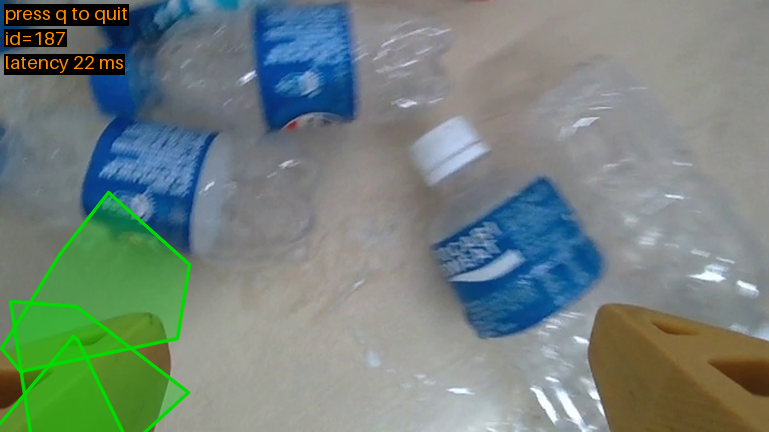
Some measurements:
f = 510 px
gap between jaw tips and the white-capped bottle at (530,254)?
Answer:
about 4.6 in
